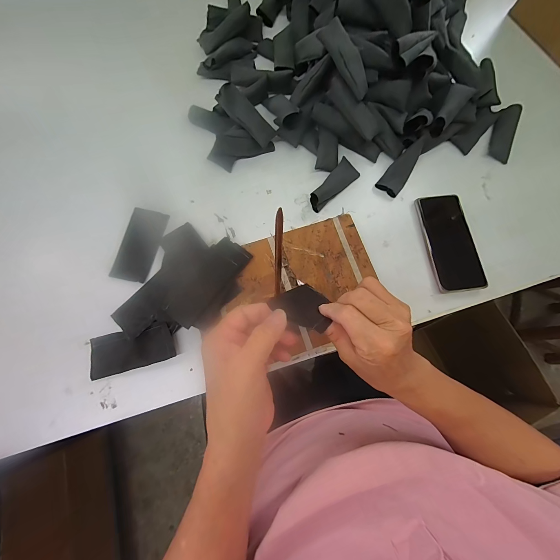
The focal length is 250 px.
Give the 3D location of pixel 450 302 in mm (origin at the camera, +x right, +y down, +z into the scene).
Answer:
(265, 35, 397)

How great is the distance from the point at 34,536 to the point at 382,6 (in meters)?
1.274

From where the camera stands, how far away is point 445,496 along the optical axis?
0.209 meters

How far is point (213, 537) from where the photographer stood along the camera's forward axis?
7.38 inches

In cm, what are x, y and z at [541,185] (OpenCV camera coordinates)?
(50.0, -18.1, 48.6)

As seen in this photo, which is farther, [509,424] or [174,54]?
[174,54]

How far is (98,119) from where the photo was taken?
491 mm

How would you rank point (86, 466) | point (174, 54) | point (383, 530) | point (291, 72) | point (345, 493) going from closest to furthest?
point (383, 530)
point (345, 493)
point (291, 72)
point (174, 54)
point (86, 466)

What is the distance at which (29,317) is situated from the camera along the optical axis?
0.374m

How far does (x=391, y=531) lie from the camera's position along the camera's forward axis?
195 millimetres

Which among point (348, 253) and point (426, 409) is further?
point (348, 253)

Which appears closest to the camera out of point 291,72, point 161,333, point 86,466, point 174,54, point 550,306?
point 161,333

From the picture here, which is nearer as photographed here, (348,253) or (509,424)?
(509,424)

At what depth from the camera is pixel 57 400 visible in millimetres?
342

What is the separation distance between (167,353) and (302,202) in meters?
0.309

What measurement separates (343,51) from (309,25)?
0.211 metres

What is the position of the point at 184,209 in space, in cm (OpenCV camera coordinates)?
(-15.5, -11.5, 41.3)

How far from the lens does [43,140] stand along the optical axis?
17.44 inches

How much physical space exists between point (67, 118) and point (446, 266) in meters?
0.705

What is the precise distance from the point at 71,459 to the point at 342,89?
1.119m

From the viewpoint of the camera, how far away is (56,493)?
2.202ft

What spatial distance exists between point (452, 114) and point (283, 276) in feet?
1.268

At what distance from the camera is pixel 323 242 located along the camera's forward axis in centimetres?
39.7
